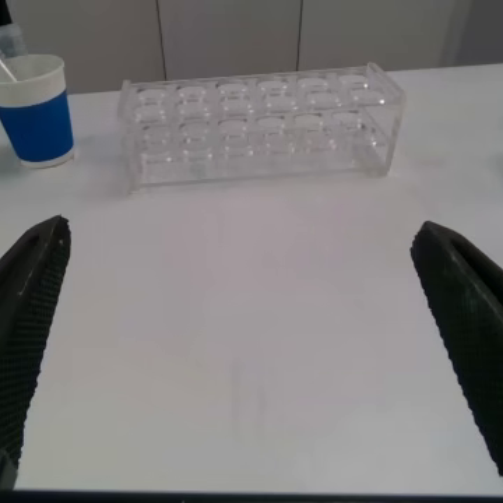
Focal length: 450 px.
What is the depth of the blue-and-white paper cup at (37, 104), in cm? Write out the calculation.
Real size ≈ 10.8 cm
Opposite edges: (14, 57), (65, 160)
Size in pixels = √((65 − 14)² + (160 − 57)²) = 115 px
Distance = focal length × real size ÷ size in pixels = 450 × 10.8 ÷ 115 = 42.3 cm
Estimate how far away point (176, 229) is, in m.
0.369
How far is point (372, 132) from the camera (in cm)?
39.1
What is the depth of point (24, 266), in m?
0.098
